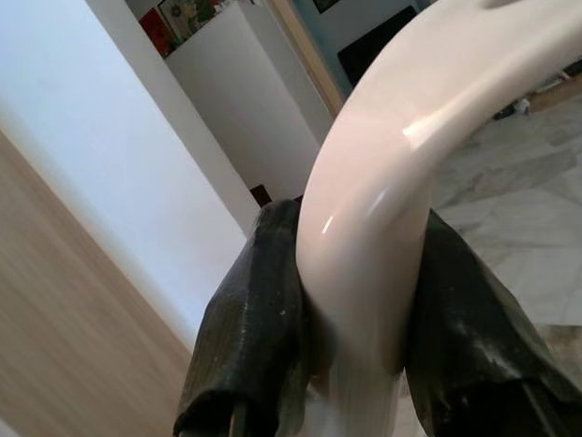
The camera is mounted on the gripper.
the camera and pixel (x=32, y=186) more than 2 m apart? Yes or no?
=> No.
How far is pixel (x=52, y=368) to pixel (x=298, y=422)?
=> 1.063 m.
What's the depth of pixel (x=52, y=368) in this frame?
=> 0.901 m.
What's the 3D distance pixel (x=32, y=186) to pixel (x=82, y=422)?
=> 0.620 m.
